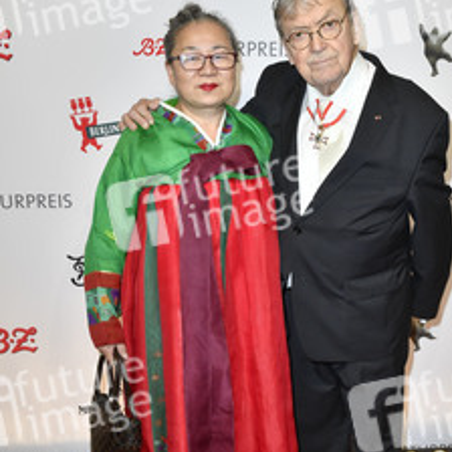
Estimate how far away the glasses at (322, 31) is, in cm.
167.5
